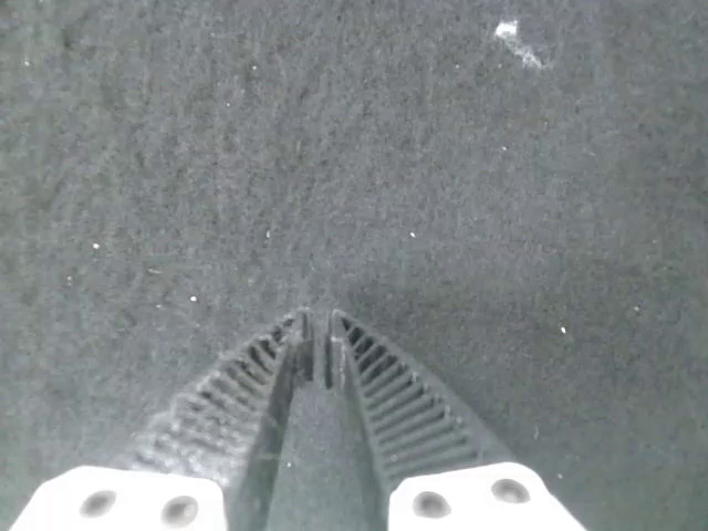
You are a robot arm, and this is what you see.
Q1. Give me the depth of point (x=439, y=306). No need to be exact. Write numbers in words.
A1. Five inches.

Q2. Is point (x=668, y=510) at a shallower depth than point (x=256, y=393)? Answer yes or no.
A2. No.

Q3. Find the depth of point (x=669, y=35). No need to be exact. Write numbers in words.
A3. Five inches.

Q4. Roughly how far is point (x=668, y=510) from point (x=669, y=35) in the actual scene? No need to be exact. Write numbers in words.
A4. Five inches.

